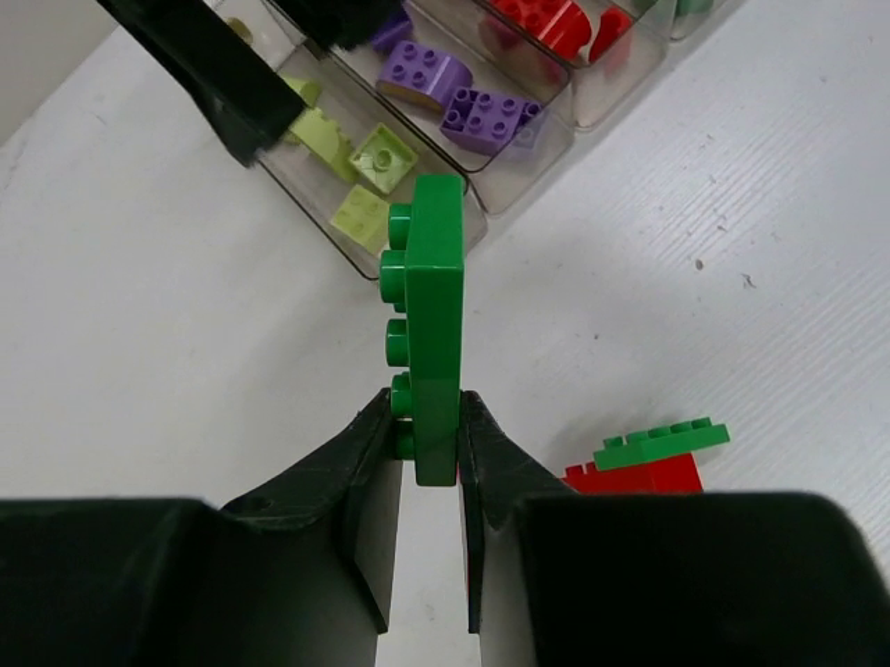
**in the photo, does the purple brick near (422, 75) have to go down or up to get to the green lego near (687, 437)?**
down

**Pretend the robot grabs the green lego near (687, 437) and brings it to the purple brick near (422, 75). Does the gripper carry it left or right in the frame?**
left

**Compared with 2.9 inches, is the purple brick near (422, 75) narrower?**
yes

